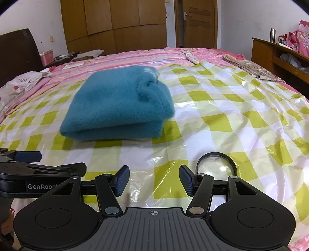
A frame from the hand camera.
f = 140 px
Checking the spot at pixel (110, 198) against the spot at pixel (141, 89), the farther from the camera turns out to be the spot at pixel (141, 89).
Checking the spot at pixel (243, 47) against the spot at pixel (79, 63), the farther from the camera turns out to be the spot at pixel (243, 47).
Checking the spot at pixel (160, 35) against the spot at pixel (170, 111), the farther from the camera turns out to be the spot at pixel (160, 35).
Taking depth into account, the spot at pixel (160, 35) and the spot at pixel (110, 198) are 241.6 cm apart.
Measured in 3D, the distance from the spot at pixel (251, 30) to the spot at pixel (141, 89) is 240.4 cm.
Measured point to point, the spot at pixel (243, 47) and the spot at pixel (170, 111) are 252.2 cm apart.
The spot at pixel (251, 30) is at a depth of 138.1 cm.
